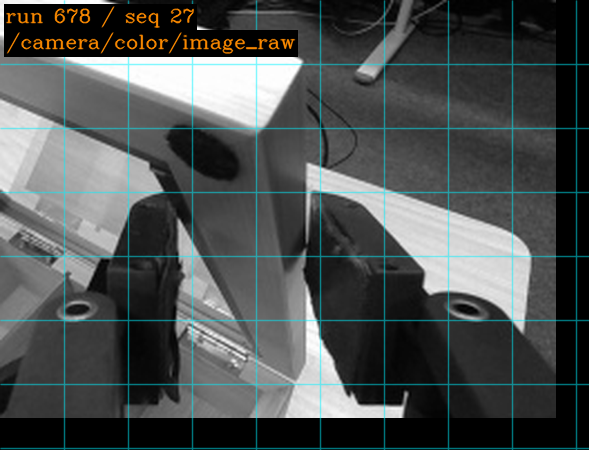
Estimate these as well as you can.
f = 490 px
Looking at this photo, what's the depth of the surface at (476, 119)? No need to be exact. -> The camera is 5 ft from the surface at (476, 119).
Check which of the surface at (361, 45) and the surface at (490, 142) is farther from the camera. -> Farther: the surface at (361, 45)
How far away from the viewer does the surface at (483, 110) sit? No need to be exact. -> 5 ft or so.
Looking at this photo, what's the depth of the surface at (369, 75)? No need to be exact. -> Estimated at 5 ft.
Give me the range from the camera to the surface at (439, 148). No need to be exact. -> I'd say 5 ft.
